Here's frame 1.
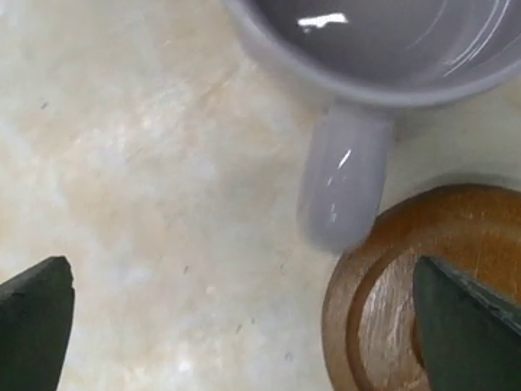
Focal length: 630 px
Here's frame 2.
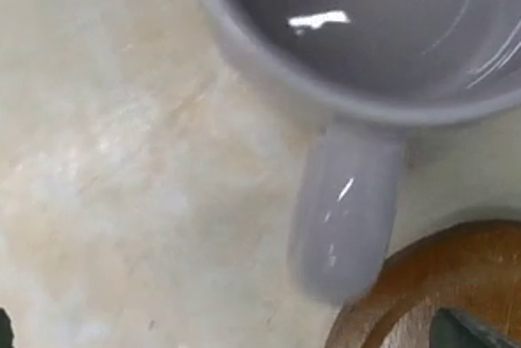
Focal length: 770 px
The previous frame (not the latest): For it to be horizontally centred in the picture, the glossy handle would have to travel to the left.
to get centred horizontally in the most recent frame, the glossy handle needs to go left.
